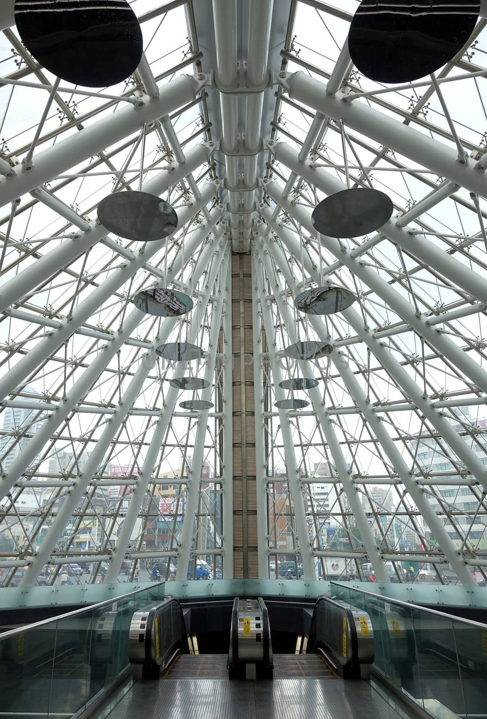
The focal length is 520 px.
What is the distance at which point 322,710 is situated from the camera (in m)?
9.84

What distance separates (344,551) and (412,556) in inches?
186

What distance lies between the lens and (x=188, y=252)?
90.5 ft

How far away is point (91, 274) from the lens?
20.1 meters

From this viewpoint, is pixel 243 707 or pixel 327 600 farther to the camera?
pixel 327 600

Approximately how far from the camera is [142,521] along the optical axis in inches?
1346

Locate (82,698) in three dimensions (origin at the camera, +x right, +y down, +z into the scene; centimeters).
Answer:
(-284, 597, 920)

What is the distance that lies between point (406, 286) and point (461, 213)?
5437 mm

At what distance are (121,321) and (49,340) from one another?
4.96 metres

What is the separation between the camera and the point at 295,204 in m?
23.5

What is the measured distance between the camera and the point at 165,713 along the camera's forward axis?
31.8ft

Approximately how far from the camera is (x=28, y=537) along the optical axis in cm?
2802

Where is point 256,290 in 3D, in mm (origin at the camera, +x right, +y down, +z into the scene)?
(939, -5003, 37625)

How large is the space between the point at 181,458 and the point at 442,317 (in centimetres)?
2199

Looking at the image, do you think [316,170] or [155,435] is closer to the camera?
[316,170]

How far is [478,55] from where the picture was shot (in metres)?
13.8

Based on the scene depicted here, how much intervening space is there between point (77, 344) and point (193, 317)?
754 cm

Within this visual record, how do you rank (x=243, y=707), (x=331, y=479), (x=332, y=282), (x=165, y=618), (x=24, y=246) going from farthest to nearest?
1. (x=331, y=479)
2. (x=332, y=282)
3. (x=24, y=246)
4. (x=165, y=618)
5. (x=243, y=707)

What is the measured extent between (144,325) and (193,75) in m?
16.3

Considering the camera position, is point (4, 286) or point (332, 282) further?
point (332, 282)

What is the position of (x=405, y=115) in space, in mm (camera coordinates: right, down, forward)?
(5082, -7652, 16359)

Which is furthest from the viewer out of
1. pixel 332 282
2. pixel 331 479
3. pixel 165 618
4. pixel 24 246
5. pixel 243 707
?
pixel 331 479

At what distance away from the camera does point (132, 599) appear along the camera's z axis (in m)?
13.7
